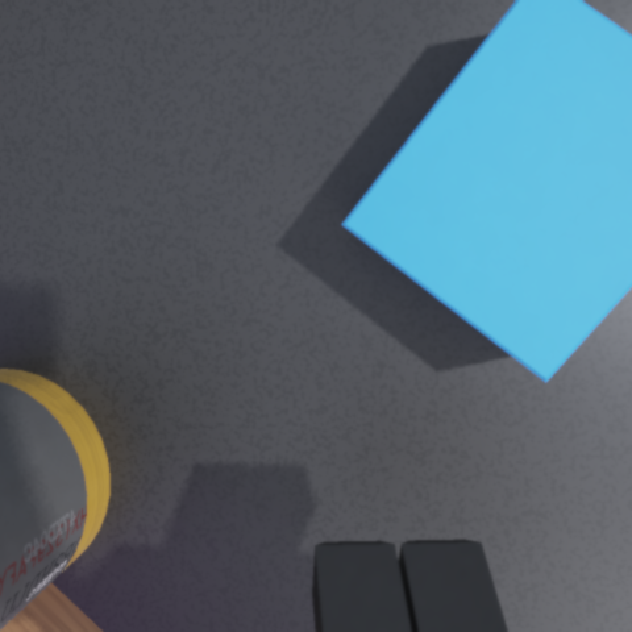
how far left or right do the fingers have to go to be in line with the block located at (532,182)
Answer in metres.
0.030 m to the right
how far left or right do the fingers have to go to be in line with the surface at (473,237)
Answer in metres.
0.020 m to the right
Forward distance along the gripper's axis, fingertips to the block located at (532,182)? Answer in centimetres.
5.4 cm
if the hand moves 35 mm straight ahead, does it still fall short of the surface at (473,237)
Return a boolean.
True
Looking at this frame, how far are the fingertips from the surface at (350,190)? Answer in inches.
3.7 in
